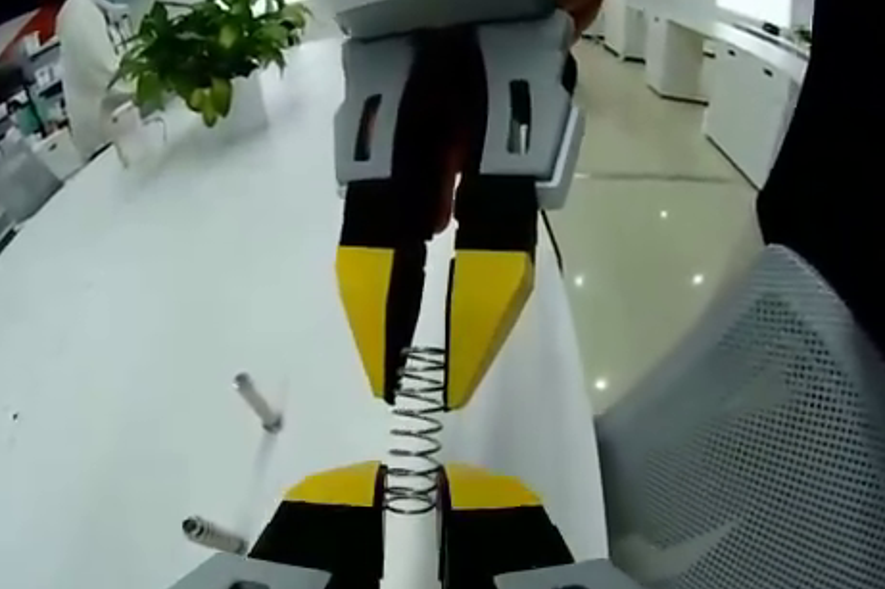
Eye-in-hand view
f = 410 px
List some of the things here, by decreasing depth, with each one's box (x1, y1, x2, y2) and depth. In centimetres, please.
1. white cabinet: [603, 0, 647, 61], 332.3 cm
2. white cabinet: [645, 13, 706, 104], 242.9 cm
3. small metal cylinder: [234, 372, 282, 434], 26.7 cm
4. small metal cylinder: [182, 516, 248, 554], 16.5 cm

